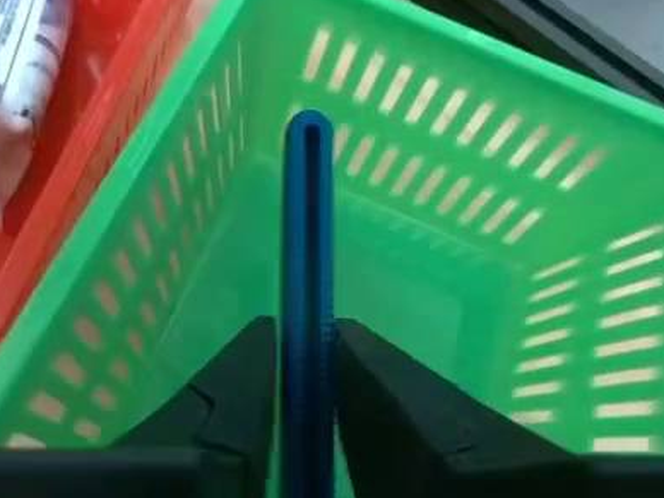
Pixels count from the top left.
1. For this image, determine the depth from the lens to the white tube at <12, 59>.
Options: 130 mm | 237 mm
130 mm
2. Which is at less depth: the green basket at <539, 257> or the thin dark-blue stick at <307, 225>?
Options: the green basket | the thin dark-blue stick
the thin dark-blue stick
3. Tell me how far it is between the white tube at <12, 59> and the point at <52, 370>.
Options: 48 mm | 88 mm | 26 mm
88 mm
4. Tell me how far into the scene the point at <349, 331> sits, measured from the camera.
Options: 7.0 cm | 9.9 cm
9.9 cm
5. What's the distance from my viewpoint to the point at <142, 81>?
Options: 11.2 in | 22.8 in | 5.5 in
5.5 in
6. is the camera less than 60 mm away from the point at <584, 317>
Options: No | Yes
No
